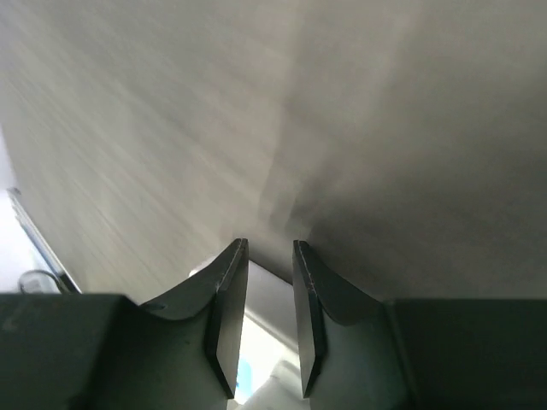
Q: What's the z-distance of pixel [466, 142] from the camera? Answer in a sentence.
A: Pixel [466, 142] is at a depth of 3.6 inches.
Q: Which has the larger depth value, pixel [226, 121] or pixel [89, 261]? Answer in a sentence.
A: Of the two, pixel [226, 121] and pixel [89, 261], the farther is pixel [89, 261].
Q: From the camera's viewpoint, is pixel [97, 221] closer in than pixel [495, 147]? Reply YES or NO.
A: NO
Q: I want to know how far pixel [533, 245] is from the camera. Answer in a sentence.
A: The depth of pixel [533, 245] is 3.5 inches.
